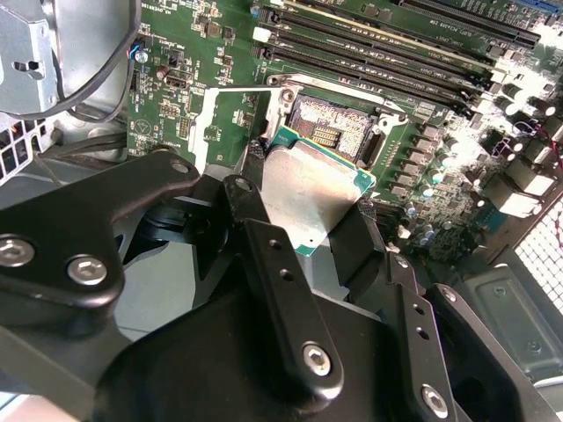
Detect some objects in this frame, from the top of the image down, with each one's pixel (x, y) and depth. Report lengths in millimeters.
black ram slot: [450, 15], 205 mm
black ram slot: [273, 18], 206 mm
black cable: [130, 69], 230 mm
black ram slot: [435, 76], 226 mm
black ram slot: [385, 76], 227 mm
black ram slot: [377, 85], 231 mm
black cable: [90, 87], 184 mm
green motherboard: [451, 106], 239 mm
black cable: [84, 108], 263 mm
black cable: [108, 141], 274 mm
black cable: [37, 159], 259 mm

